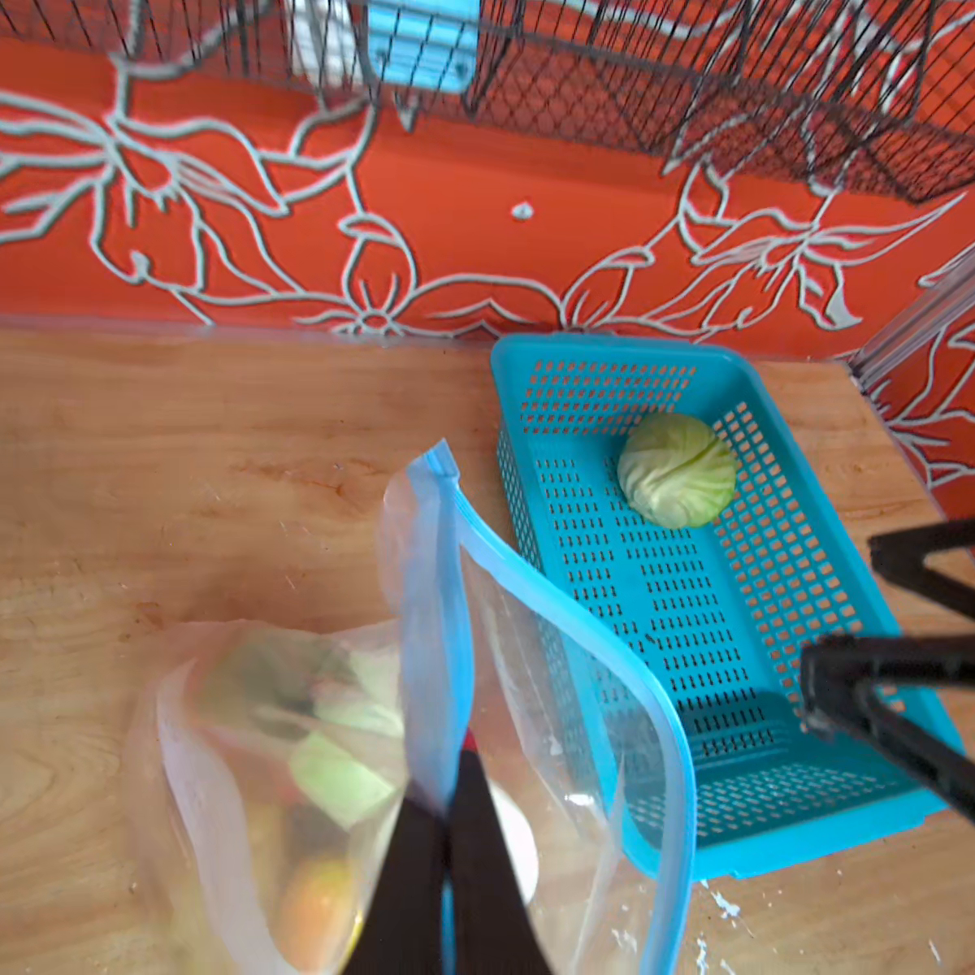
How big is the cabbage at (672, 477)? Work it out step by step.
Actual size: about 9.0 cm
Opposite edges: (642, 515), (711, 430)
Size in the image = sqrt((711 - 642)^2 + (515 - 430)^2) = 109 px
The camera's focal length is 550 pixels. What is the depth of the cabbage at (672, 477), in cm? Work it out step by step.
Depth = focal length * actual size / size in the image = 550 * 9.0 / 109 = 45.4 cm
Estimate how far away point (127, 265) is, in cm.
47.3
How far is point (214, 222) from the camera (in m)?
0.457
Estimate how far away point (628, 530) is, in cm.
50.7
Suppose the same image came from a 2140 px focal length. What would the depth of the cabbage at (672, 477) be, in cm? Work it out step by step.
Depth = focal length * actual size / size in the image = 2140 * 9.0 / 109 = 176.7 cm
